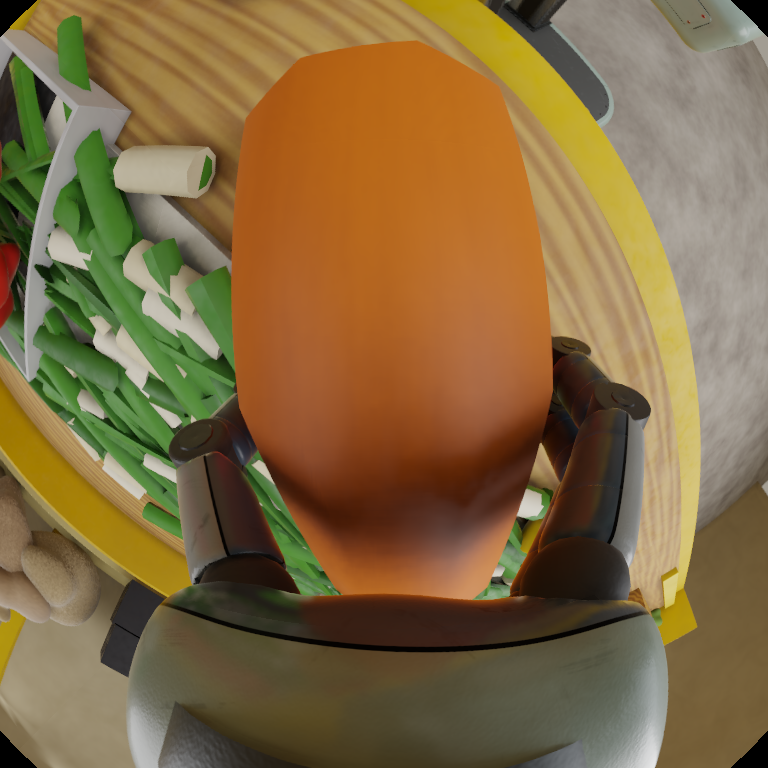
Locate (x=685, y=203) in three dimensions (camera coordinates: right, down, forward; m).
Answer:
(1.449, -0.867, 0.803)

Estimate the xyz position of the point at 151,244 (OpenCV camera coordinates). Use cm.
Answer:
(-30.5, -18.3, 30.0)

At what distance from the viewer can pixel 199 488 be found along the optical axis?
62 mm

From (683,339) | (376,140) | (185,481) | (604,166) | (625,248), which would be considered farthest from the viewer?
(683,339)

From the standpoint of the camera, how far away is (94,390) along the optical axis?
41.6cm

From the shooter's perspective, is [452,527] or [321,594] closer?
[452,527]

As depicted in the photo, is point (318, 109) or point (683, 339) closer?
point (318, 109)

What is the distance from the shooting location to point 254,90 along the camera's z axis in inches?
9.34

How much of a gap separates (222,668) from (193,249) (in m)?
0.447

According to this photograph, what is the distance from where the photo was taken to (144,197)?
0.955 ft

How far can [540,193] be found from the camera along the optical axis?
0.291 metres

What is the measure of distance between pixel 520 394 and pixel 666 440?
72.7cm

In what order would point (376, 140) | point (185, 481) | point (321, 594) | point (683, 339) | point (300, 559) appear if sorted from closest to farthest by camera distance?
point (376, 140) < point (185, 481) < point (683, 339) < point (300, 559) < point (321, 594)

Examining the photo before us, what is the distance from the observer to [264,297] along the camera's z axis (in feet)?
0.182

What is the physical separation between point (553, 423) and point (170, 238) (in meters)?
0.472

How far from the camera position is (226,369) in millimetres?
365

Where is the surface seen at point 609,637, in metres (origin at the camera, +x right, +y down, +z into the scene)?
(0.026, 0.029, 0.020)

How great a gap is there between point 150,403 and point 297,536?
0.367m

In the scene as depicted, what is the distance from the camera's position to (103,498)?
31.44 inches

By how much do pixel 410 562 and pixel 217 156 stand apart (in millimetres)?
456

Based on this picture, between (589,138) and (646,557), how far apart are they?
1373mm

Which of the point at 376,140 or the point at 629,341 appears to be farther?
the point at 629,341

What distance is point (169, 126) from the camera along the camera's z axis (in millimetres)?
251
